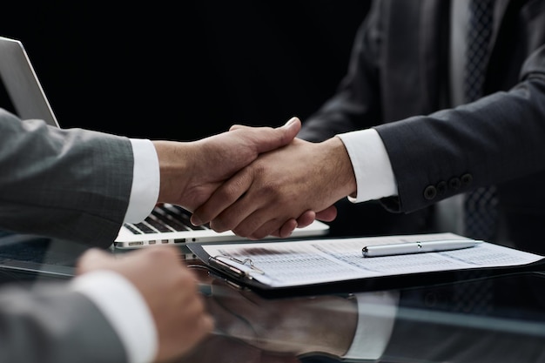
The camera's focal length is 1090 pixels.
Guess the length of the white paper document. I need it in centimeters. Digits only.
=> 29.0
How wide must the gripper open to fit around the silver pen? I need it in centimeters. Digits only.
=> 1.0
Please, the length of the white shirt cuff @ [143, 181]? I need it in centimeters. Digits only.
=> 7.4
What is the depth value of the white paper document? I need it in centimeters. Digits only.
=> 96.1
